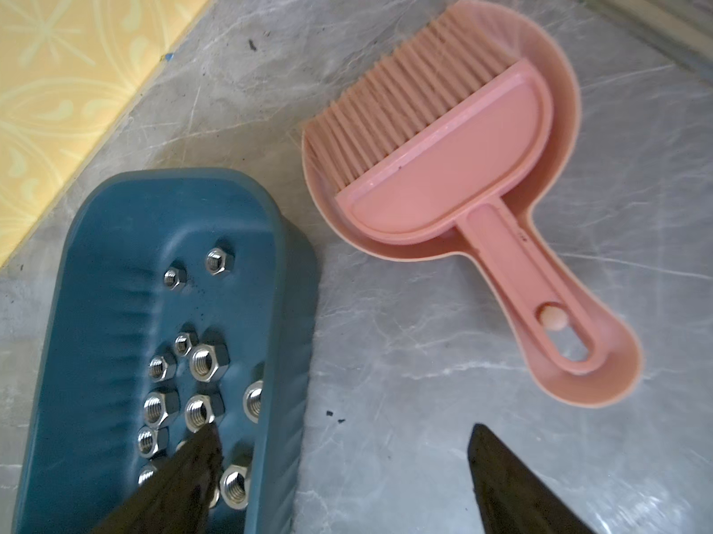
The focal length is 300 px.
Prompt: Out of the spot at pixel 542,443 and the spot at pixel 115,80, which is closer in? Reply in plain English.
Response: The spot at pixel 542,443, by the look of it.

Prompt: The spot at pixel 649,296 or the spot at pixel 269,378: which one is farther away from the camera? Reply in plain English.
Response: I think the spot at pixel 649,296.

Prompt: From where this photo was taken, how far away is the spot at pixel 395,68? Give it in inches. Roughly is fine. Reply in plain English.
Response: Close to 8 inches.

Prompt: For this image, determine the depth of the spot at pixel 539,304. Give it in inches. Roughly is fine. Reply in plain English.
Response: I'd say 6 inches.

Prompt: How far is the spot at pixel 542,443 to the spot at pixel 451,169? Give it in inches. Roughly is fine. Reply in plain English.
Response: I get 6 inches.

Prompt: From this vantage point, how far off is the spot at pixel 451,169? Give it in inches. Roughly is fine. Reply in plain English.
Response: Its depth is about 7 inches.

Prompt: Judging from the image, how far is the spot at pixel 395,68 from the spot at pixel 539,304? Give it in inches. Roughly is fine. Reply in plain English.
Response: It comes to 6 inches.

